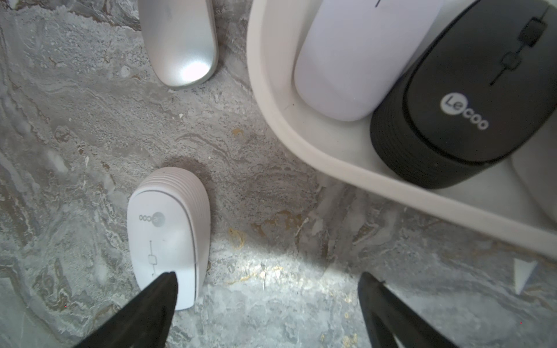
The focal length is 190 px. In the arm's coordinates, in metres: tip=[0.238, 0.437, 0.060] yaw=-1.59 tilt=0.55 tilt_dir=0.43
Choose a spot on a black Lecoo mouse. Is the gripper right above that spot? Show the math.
Black Lecoo mouse: at (467, 105)
Where the gripper would land: (285, 249)
Gap right in the picture ≈ 0.089 m
Gap up in the picture ≈ 0.079 m
Picture right, in the arm's axes = (cos(yaw), sin(yaw)) = (cos(-1.59), sin(-1.59)) = (-0.019, -1.000)
Picture up, in the arm's axes = (-sin(yaw), cos(yaw)) = (1.000, -0.019)
Move = gap right × picture right + gap up × picture up = 0.089 × (-0.019, -1.000) + 0.079 × (1.000, -0.019) = (0.077, -0.091) m
New position = tip + move = (0.238, 0.437) + (0.077, -0.091) = (0.315, 0.346) m
Length of the move = √(0.077² + (-0.091)²) = 0.119 m
Lined up (within 0.02 m)? 0.119 ≥ 0.02, so no
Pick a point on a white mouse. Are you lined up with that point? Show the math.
White mouse: at (168, 235)
Where the gripper would land: (285, 249)
Gap right in the picture ≈ -0.075 m
Gap up in the picture ≈ 0.012 m
Picture right, in the arm's axes = (cos(yaw), sin(yaw)) = (cos(-1.59), sin(-1.59)) = (-0.019, -1.000)
Picture up, in the arm's axes = (-sin(yaw), cos(yaw)) = (1.000, -0.019)
Move = gap right × picture right + gap up × picture up = -0.075 × (-0.019, -1.000) + 0.012 × (1.000, -0.019) = (0.013, 0.075) m
New position = tip + move = (0.238, 0.437) + (0.013, 0.075) = (0.251, 0.512) m
Length of the move = √(0.013² + 0.075²) = 0.076 m
Lined up (within 0.02 m)? 0.076 ≥ 0.02, so no
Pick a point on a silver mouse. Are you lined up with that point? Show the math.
Silver mouse: at (183, 45)
Where the gripper would land: (285, 249)
Gap right in the picture ≈ -0.070 m
Gap up in the picture ≈ 0.137 m
Picture right, in the arm's axes = (cos(yaw), sin(yaw)) = (cos(-1.59), sin(-1.59)) = (-0.019, -1.000)
Picture up, in the arm's axes = (-sin(yaw), cos(yaw)) = (1.000, -0.019)
Move = gap right × picture right + gap up × picture up = -0.070 × (-0.019, -1.000) + 0.137 × (1.000, -0.019) = (0.138, 0.067) m
New position = tip + move = (0.238, 0.437) + (0.138, 0.067) = (0.376, 0.504) m
Length of the move = √(0.138² + 0.067²) = 0.153 m
Lined up (within 0.02 m)? 0.153 ≥ 0.02, so no
